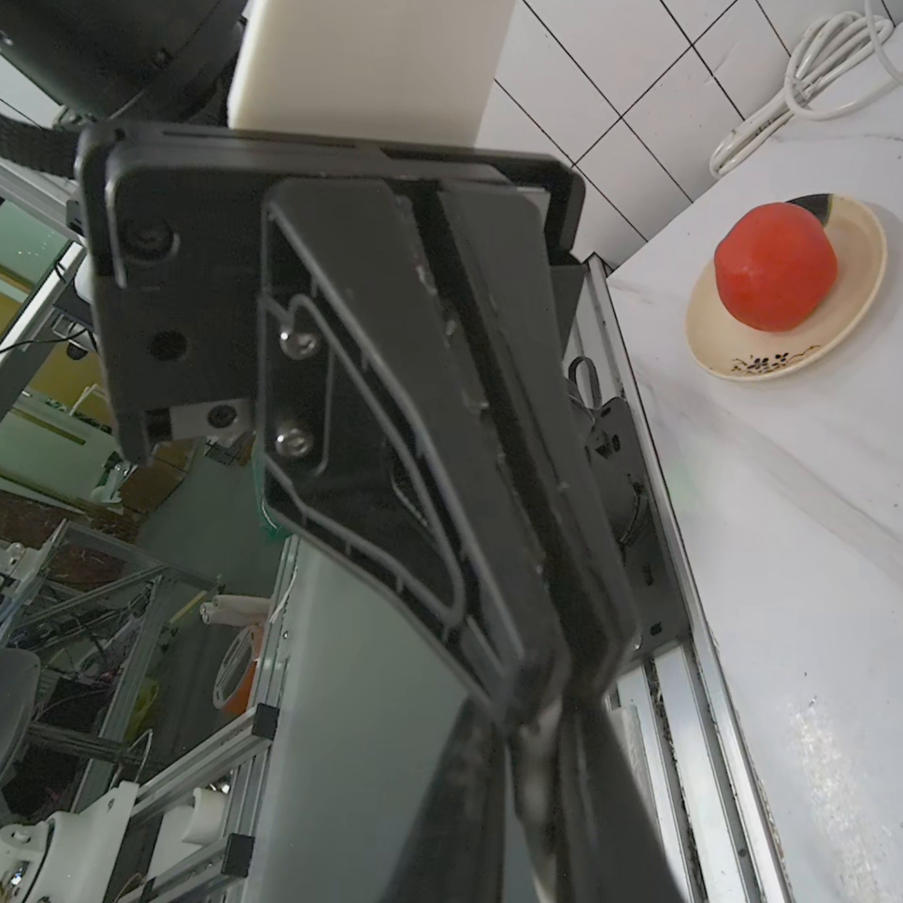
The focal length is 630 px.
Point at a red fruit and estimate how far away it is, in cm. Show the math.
Position in the image: (777, 257)
Edge pixels: (732, 229), (818, 305)
Apparent size = √((818 - 732)² + (305 - 229)²) = 115 px
Physical size ≈ 7.3 cm
Distance = focal length · physical size / apparent size = 630 · 7.3 / 115 = 40.0 cm
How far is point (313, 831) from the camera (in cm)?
54.7
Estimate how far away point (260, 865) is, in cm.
57.7
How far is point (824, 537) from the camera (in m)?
0.36
